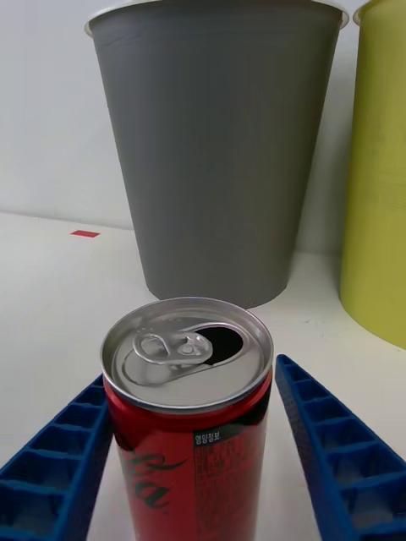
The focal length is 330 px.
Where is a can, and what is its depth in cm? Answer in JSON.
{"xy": [188, 402], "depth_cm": 8.2}
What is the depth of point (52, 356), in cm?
25.2
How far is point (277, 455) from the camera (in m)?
0.176
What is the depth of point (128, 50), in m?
0.209
